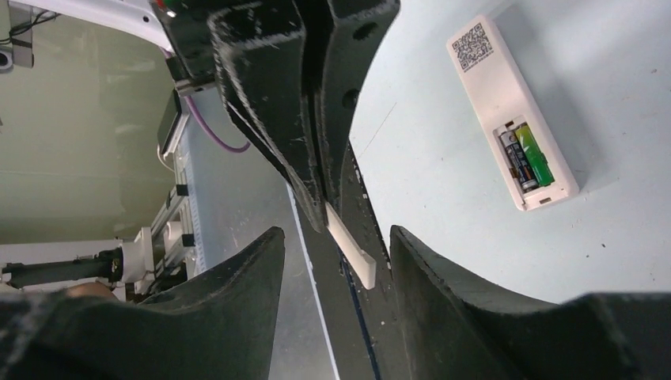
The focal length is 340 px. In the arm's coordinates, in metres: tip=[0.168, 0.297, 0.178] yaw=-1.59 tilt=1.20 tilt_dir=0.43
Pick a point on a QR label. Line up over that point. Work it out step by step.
QR label: at (471, 47)
Where the gripper would land: (498, 230)
Offset right in the picture ≈ -0.002 m
Offset up in the picture ≈ 0.138 m
Picture right, in the arm's axes = (cos(yaw), sin(yaw)) = (cos(-1.59), sin(-1.59)) = (-0.019, -1.000)
Picture up, in the arm's axes = (-sin(yaw), cos(yaw)) = (1.000, -0.019)
Move = offset right × picture right + offset up × picture up = -0.002 × (-0.019, -1.000) + 0.138 × (1.000, -0.019) = (0.138, -0.001) m
New position = tip + move = (0.168, 0.297) + (0.138, -0.001) = (0.306, 0.296) m
Length of the move = √(0.138² + (-0.001)²) = 0.138 m
Lined up before moving (within 0.02 m)? 0.138 ≥ 0.02, so no
